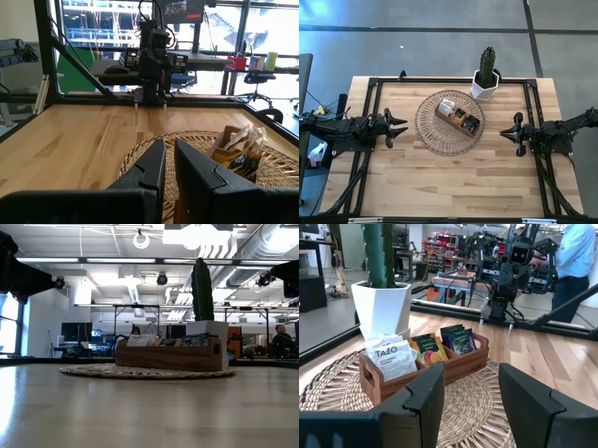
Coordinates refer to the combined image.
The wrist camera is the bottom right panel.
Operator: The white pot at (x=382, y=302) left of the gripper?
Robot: Yep
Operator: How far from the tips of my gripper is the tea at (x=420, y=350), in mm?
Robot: Roughly 277 mm
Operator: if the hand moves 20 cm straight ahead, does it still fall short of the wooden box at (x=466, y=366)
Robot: Yep
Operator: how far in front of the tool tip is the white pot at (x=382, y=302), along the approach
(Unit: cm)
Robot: Roughly 37.1 cm
